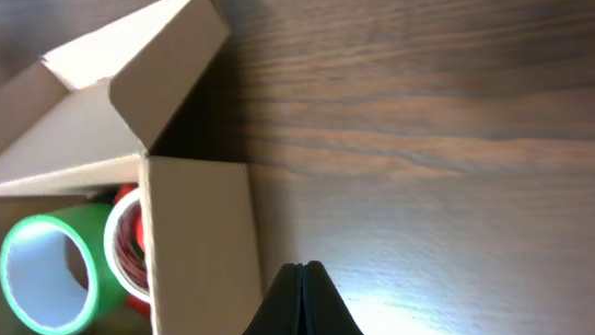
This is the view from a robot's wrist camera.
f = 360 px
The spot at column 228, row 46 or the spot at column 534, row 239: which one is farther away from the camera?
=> the spot at column 228, row 46
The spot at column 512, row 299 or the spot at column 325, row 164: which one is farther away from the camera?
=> the spot at column 325, row 164
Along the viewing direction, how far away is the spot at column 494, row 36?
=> 206 millimeters
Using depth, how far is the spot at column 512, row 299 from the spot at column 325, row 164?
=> 138 millimeters
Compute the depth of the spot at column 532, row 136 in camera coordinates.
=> 197 millimeters
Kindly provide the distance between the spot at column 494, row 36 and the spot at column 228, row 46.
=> 193 millimeters
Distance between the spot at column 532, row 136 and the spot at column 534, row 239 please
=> 58 millimeters
